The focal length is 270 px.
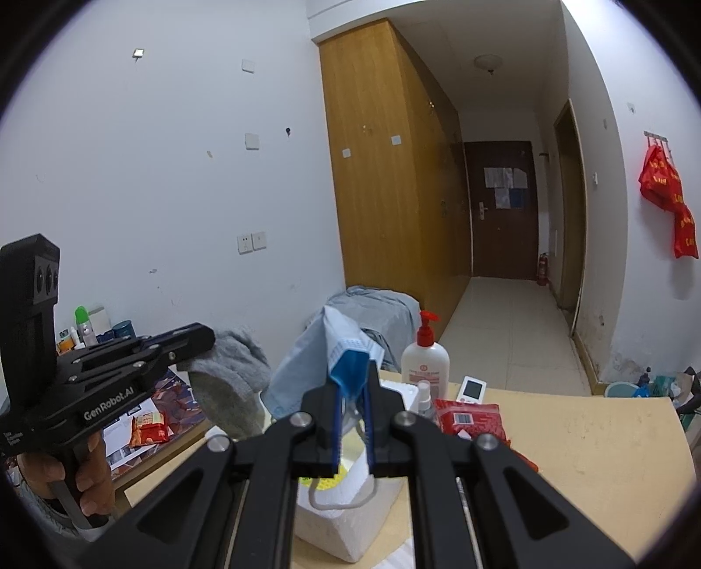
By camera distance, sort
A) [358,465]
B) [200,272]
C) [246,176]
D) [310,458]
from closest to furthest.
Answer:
[310,458]
[358,465]
[200,272]
[246,176]

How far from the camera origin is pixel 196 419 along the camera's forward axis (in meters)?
0.47

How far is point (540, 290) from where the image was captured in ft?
9.54

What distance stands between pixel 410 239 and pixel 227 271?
3.524ft

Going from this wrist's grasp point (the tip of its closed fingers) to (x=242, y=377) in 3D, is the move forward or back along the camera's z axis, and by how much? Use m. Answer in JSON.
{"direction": "forward", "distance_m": 0.048}

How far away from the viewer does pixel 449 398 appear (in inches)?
18.44

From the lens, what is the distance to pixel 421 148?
155.4cm

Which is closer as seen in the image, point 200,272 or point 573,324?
point 200,272

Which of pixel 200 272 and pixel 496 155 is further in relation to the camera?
pixel 496 155

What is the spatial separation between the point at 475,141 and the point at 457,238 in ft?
6.12

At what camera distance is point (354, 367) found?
0.332ft

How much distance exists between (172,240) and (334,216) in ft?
3.71

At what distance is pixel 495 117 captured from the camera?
2808 mm

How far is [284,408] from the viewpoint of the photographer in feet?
0.57

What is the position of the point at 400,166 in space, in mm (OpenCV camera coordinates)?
(297, -801, 1475)

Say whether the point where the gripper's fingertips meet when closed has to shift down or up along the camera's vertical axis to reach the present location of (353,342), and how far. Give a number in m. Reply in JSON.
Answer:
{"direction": "up", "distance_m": 0.018}

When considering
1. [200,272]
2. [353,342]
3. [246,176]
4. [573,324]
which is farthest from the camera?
[573,324]

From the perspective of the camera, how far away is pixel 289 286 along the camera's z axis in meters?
1.49

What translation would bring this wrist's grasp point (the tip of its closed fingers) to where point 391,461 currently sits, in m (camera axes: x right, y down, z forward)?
(0.010, 0.011, -0.063)

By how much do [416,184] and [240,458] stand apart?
164.2 centimetres

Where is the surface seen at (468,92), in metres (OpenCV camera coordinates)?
(1.443, -2.544, 2.350)

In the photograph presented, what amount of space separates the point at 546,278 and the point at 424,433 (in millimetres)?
4019

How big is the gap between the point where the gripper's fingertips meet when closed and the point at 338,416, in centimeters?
4.7

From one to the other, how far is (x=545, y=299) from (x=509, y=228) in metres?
1.23

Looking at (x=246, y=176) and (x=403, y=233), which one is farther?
(x=403, y=233)

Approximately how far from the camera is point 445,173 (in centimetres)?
213.7

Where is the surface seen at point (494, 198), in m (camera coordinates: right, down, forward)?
(2.061, -1.432, 3.285)
